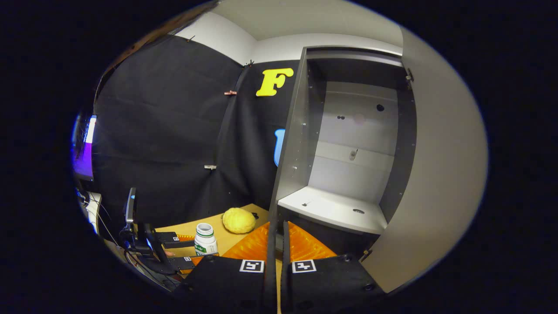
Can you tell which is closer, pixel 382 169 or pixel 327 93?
pixel 382 169

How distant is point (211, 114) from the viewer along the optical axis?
951 millimetres

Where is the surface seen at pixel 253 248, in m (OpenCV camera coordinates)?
(-0.018, 0.071, 0.080)

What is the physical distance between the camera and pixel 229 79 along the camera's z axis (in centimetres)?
99.5

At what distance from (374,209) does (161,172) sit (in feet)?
4.132

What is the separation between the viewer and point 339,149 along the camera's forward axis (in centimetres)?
55.3

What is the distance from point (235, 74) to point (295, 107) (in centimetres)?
108.9

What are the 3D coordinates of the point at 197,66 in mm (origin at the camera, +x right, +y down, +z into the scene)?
(-676, -872, 739)

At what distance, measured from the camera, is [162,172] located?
0.755 meters

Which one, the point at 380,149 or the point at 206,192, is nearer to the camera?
the point at 380,149

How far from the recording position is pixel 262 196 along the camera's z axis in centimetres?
92.8

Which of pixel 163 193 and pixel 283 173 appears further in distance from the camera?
pixel 163 193

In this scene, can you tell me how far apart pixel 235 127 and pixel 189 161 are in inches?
18.60

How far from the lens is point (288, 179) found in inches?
16.91

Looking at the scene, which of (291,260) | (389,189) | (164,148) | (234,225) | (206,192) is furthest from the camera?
(206,192)

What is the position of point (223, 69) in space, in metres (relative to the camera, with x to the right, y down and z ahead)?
(-0.499, -0.915, 0.911)

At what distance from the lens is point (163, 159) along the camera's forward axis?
750mm

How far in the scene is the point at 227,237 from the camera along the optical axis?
0.564 m

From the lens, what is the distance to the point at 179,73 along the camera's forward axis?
0.691m

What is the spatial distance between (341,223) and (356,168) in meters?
0.303

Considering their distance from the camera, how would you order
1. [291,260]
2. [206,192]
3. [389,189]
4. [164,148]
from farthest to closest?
1. [206,192]
2. [164,148]
3. [389,189]
4. [291,260]

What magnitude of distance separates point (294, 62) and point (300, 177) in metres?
1.045

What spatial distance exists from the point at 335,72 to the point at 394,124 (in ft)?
1.175
